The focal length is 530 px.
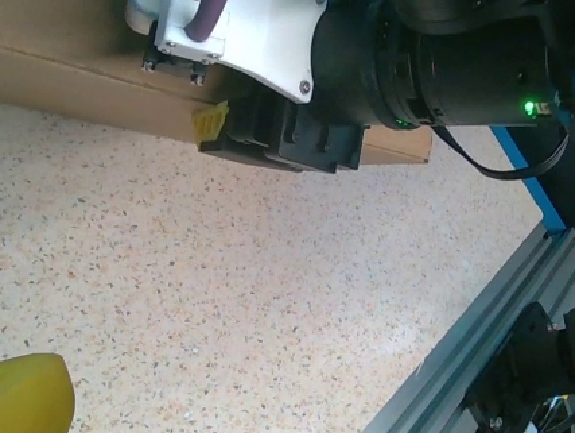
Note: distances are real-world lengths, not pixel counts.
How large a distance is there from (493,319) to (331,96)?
1.473 feet

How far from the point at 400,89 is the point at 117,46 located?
5.45 inches

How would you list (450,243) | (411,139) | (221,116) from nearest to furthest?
1. (221,116)
2. (411,139)
3. (450,243)

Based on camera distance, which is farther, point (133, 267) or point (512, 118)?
point (133, 267)

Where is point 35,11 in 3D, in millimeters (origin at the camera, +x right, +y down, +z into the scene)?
(-109, -89, 229)

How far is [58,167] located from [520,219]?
58.0 centimetres

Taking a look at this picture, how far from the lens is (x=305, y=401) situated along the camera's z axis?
40.4 cm

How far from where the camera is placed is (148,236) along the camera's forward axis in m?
0.380

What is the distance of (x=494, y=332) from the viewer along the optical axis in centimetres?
57.0

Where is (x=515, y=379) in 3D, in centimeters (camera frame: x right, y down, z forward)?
(23.6, 16.8, 53.3)

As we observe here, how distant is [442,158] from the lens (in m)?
0.640

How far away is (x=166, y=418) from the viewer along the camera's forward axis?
341 mm

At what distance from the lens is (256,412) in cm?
37.8

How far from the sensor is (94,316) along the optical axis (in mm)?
340

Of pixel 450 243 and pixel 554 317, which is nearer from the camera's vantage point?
pixel 450 243

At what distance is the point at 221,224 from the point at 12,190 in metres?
0.147

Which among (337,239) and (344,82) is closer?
(344,82)

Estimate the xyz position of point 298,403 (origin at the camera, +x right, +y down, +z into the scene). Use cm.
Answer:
(0.9, 14.0, 39.9)

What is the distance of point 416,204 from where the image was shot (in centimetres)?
57.5

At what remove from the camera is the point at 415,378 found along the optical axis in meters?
0.480

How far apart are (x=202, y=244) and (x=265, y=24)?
0.740 feet

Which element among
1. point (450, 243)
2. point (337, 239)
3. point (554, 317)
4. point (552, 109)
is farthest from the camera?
point (554, 317)

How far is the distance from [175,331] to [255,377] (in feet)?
0.225
